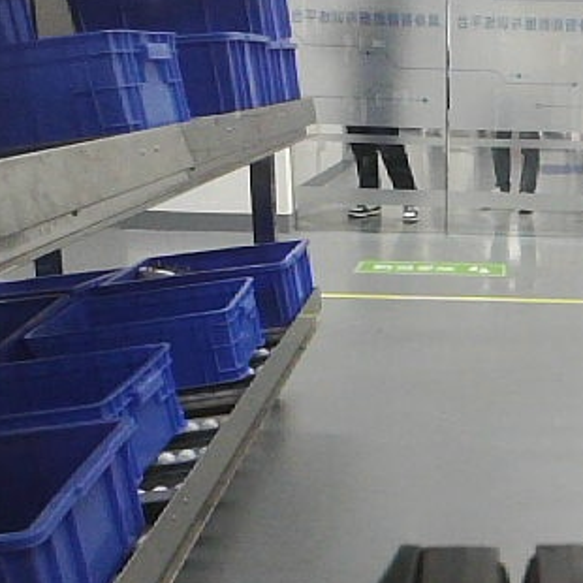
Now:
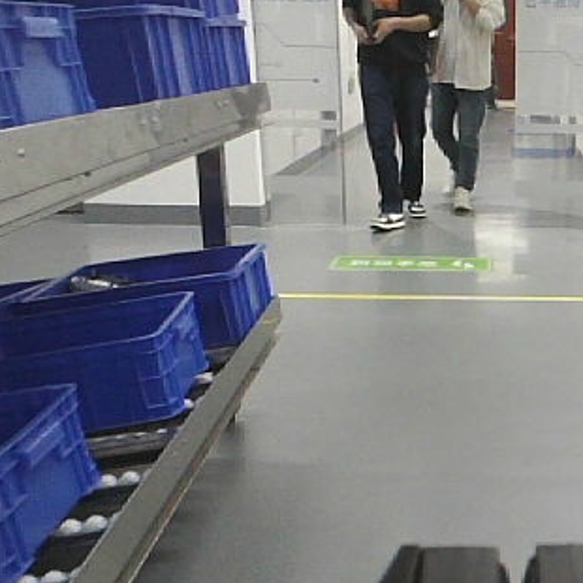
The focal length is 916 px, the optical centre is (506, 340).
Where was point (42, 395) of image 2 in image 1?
[142, 352]
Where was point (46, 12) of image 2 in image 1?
[158, 38]
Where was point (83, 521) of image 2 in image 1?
[177, 454]
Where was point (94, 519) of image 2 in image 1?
[186, 453]
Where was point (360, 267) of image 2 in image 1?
[384, 271]
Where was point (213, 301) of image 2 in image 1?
[268, 287]
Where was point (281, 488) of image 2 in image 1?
[322, 454]
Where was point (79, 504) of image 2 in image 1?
[172, 442]
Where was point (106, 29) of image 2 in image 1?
[196, 52]
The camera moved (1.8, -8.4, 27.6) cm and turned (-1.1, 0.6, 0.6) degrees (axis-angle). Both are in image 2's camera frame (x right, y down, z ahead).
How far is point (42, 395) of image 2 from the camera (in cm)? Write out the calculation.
Same point in image 1: (142, 352)
Lens distortion: small
With the camera's turn undone = (142, 352) rotated by (1.1, -0.6, -0.6) degrees = (131, 338)
Disparity in x = 131 - 42 = 89 px
Pixels from centre = 131 - 506 = -375 px
Depth = (focal length × move right - pixels from centre × move ahead) / disparity = (916 × 1.8 - (-375) × 27.6) / 89 = (1648.8 - (-10350)) / 89 = 11998.8 / 89 = 134.8 cm
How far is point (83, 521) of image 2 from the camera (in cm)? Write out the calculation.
Same point in image 1: (177, 454)
Lens distortion: small
With the camera's turn undone = (177, 454) rotated by (1.1, -0.6, -0.6) degrees = (168, 440)
Disparity in x = 168 - 83 = 85 px
Pixels from centre = 168 - 506 = -338 px
Depth = (focal length × move right - pixels from centre × move ahead) / disparity = (916 × 1.8 - (-338) × 27.6) / 85 = (1648.8 - (-9328.8)) / 85 = 10977.6 / 85 = 129.1 cm
